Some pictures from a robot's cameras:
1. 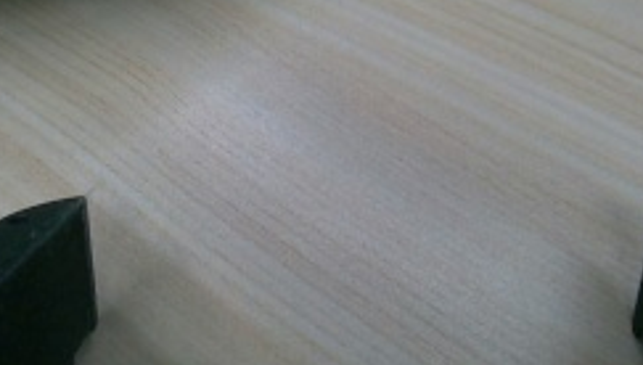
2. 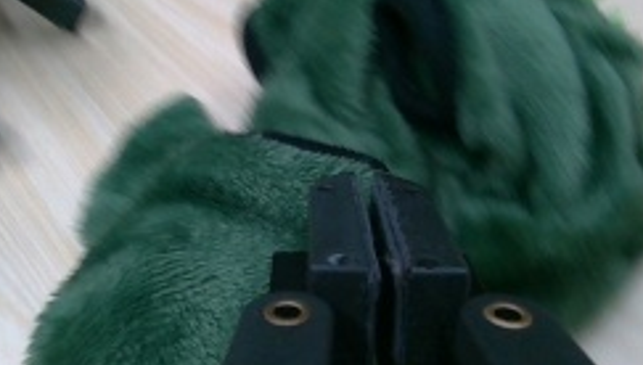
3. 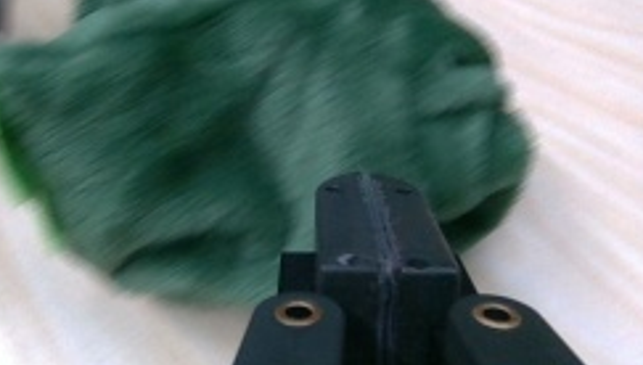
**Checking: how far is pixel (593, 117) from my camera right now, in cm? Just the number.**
23.0

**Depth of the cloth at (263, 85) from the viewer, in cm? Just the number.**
13.2

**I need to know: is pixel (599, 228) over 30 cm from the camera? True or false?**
False.

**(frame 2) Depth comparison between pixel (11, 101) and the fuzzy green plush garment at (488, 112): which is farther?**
pixel (11, 101)

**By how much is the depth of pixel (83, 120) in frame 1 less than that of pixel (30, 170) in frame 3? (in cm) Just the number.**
2.1

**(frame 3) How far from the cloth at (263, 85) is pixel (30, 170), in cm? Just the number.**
6.0

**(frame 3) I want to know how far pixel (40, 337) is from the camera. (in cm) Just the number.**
18.6

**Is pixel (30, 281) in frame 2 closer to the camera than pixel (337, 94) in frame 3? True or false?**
False.

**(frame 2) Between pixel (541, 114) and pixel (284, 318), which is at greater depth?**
pixel (541, 114)

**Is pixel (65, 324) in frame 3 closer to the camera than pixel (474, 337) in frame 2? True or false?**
False.

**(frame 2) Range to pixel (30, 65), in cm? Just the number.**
27.6

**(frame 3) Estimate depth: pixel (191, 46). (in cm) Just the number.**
12.8

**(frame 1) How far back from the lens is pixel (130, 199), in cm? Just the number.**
10.9

